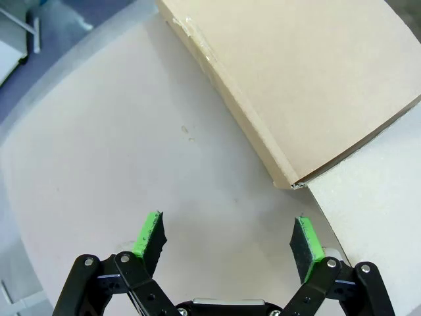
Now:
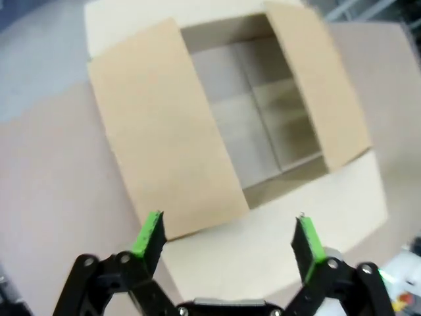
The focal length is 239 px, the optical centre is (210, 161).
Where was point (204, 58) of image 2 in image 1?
out of view
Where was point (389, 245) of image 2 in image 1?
out of view
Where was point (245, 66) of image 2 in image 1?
out of view
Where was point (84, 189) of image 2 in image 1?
[150, 157]
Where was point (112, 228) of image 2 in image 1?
[200, 210]
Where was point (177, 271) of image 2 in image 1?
[355, 233]
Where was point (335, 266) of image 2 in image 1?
on the gripper
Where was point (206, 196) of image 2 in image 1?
[376, 55]
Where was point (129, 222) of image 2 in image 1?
[229, 194]
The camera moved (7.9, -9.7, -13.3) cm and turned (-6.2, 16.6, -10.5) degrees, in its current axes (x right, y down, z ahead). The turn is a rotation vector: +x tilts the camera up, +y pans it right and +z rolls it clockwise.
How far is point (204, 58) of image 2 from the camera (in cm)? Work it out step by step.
Same point in image 1: out of view, so can't triangulate
Depth by eye ≈ 38.1 cm
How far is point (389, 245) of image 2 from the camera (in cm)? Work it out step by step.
Same point in image 1: out of view, so can't triangulate
Depth by eye ≈ 45.1 cm
